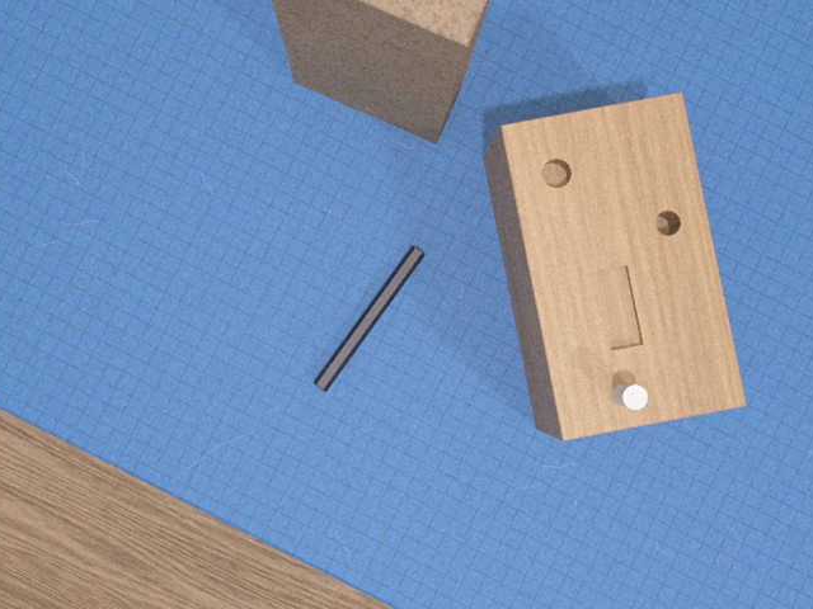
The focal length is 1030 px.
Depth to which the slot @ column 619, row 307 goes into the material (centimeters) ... 0.4 centimetres
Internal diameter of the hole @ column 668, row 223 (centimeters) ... 1.0 centimetres
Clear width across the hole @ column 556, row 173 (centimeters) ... 1.2 centimetres
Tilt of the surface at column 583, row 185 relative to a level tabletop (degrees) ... 0 degrees
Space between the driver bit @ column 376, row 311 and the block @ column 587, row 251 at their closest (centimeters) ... 3.6 centimetres
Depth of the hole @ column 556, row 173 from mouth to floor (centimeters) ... 1.0 centimetres
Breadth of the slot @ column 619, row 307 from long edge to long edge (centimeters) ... 1.4 centimetres
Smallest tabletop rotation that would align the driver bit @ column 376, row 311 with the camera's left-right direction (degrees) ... 54 degrees
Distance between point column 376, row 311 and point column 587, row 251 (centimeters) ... 10.9 centimetres
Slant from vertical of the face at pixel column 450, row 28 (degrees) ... 88 degrees
